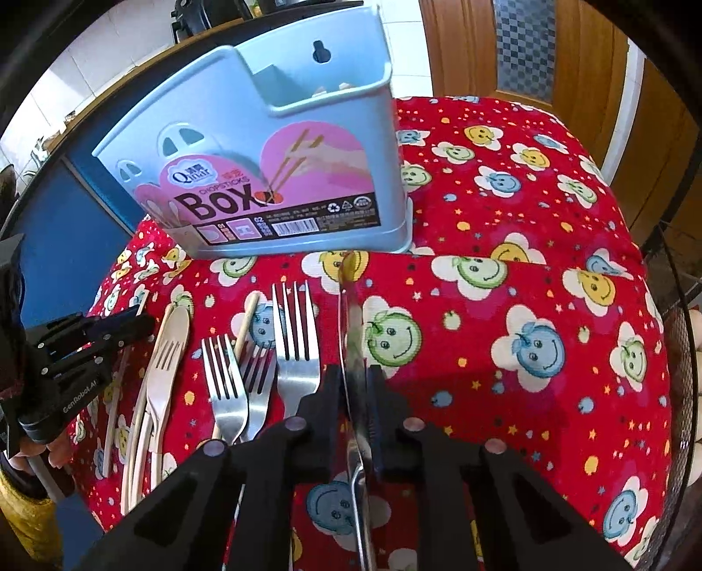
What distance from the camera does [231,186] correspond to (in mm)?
118

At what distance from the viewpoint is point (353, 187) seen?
4.70 inches

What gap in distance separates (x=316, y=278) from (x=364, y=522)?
12.7 cm

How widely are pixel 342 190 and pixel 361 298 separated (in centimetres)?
5.4

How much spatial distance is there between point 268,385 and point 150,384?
3.55 inches

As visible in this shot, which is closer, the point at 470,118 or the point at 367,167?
the point at 367,167

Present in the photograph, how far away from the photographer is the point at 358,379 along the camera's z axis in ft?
0.366

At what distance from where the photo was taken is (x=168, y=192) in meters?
0.122

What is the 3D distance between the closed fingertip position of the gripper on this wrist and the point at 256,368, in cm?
5.5

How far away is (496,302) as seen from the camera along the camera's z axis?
0.382 feet

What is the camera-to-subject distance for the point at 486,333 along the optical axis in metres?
0.113

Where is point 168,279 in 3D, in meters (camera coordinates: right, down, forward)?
(-0.150, -0.021, 0.183)

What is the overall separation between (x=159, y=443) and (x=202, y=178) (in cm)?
16.2

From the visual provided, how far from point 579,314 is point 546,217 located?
3.16 inches

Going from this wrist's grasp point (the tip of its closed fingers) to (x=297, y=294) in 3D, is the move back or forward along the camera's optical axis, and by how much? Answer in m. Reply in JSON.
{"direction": "forward", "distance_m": 0.021}

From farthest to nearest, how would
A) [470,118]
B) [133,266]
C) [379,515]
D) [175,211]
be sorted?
[133,266]
[470,118]
[175,211]
[379,515]

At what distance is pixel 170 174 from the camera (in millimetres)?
109

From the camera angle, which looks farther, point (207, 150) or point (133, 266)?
point (133, 266)

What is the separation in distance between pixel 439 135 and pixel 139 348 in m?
0.337

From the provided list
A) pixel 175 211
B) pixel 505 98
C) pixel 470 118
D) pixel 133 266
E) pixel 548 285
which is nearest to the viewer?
pixel 548 285

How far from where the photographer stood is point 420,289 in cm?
12.9

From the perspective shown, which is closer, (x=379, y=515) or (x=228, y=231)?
(x=379, y=515)

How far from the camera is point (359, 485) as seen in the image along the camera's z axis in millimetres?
96

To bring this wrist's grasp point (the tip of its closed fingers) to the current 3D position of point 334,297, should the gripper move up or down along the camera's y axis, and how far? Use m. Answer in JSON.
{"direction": "up", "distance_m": 0.041}

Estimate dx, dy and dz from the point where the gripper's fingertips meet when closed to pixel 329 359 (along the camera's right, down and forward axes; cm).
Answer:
(-1.2, -0.9, 0.4)

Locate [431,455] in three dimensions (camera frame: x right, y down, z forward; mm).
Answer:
(22, 41, 63)

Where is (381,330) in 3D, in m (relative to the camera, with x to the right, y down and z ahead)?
(0.014, 0.012, 0.129)
